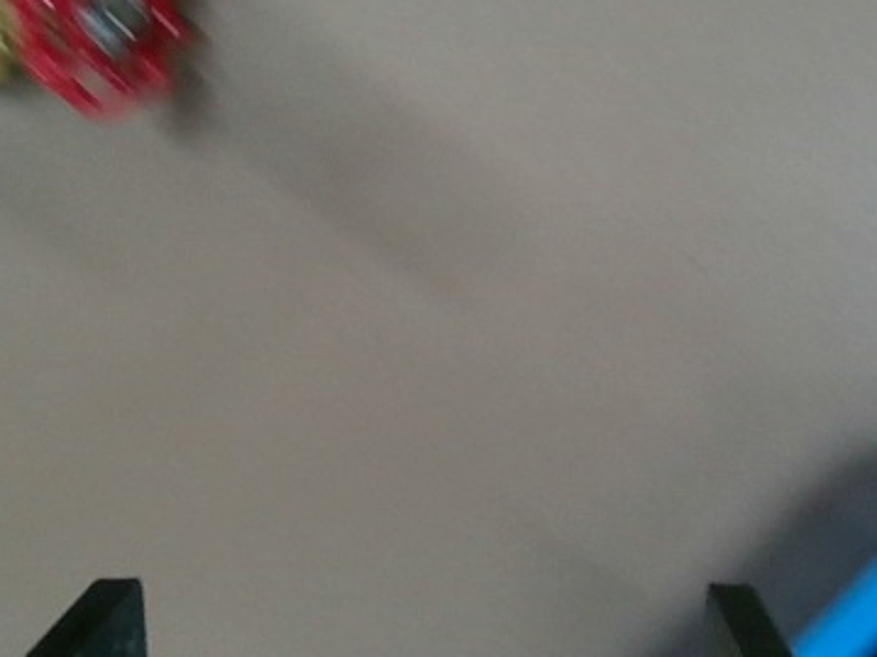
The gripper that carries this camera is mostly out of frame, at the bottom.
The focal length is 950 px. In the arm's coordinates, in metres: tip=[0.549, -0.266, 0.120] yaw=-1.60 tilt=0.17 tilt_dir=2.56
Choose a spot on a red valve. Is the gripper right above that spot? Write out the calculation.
Red valve: at (98, 10)
Spot straight below the gripper: (486, 386)
Offset right in the image ~ -0.091 m
Offset up in the image ~ 0.110 m
Image right, in the arm's axes = (cos(yaw), sin(yaw)) = (cos(-1.60), sin(-1.60)) = (-0.029, -1.000)
Image up, in the arm's axes = (-sin(yaw), cos(yaw)) = (1.000, -0.029)
Move = offset right * image right + offset up * image up = -0.091 * (-0.029, -1.000) + 0.110 * (1.000, -0.029) = (0.113, 0.088) m
Goal = tip + move = (0.549, -0.266) + (0.113, 0.088) = (0.662, -0.178) m
Length of the move = sqrt(0.113**2 + 0.088**2) = 0.143 m
Lined up (within 0.02 m)? 0.143 >= 0.02, so no
